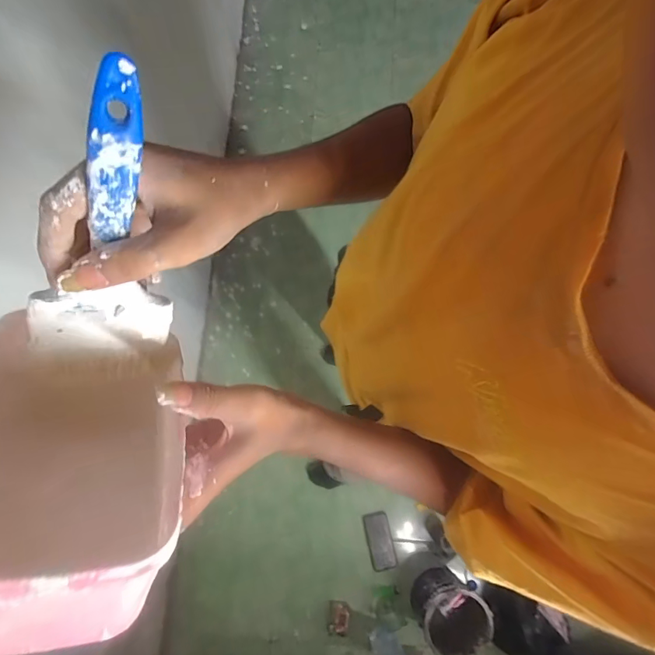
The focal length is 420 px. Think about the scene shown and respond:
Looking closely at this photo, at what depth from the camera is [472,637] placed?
45.57 inches

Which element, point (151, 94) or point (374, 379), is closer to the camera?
point (374, 379)

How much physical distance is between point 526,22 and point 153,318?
267 mm

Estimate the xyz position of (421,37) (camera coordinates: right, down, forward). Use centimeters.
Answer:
(39.8, -122.5, 178.2)

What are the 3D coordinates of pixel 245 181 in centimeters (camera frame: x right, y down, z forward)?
(-5.2, -9.3, 26.9)

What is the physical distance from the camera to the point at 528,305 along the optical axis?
0.20 meters

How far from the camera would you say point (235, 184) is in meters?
0.26

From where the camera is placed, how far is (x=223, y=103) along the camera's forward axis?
204.6cm

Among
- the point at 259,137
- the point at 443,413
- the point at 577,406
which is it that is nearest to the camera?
the point at 577,406

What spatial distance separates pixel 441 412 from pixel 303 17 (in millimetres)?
2011

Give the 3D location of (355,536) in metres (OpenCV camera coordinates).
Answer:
(0.092, 0.680, 1.358)

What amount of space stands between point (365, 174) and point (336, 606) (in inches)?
53.41

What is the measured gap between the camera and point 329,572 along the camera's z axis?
4.305 feet

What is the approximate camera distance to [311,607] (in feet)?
4.20

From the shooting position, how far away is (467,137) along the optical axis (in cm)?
23.4

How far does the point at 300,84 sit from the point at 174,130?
2.095ft

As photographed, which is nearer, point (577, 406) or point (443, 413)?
point (577, 406)

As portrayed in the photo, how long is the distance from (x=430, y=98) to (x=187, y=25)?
183.9cm

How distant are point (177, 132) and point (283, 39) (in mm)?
621

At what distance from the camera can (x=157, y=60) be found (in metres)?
1.70

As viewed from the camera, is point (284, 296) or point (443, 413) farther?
point (284, 296)

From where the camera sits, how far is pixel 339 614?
4.181 ft

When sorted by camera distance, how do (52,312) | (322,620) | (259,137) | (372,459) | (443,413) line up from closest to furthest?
(52,312) → (443,413) → (372,459) → (322,620) → (259,137)
